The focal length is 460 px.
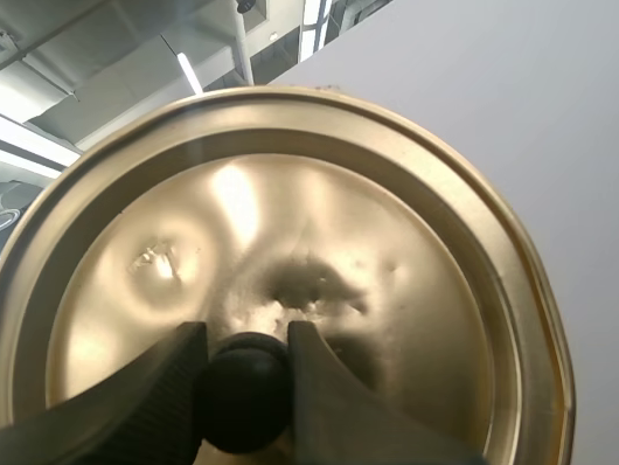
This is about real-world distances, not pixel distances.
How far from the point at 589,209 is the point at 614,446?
23.7cm

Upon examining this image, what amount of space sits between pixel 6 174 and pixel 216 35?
0.65 meters

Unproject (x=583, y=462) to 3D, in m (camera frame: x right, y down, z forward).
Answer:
(0.270, 0.227, 0.453)

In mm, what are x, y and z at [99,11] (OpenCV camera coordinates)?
(-301, -318, 634)

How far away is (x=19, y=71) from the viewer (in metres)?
0.66

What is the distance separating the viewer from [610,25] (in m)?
0.45

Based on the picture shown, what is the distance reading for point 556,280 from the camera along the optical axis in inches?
17.73

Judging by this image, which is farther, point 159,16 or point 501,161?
point 159,16

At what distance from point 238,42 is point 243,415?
863 mm

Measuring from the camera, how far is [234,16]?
797 mm

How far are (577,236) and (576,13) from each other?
0.729 feet

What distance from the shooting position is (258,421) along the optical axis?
114 mm

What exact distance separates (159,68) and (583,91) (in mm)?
669

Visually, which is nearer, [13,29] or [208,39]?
[13,29]

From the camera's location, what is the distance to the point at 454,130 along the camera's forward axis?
43.8cm

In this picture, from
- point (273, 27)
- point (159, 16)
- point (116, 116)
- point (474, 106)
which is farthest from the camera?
point (273, 27)

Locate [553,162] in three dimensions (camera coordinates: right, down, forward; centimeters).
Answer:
(23.8, -6.8, 44.7)

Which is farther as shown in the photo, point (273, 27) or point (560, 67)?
point (273, 27)

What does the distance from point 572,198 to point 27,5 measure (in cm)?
69.0

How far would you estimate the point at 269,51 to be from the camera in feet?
3.77

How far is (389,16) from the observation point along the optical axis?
43.5 centimetres

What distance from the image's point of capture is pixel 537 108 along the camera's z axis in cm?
44.6

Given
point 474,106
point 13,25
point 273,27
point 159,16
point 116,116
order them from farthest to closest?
point 273,27
point 116,116
point 159,16
point 13,25
point 474,106
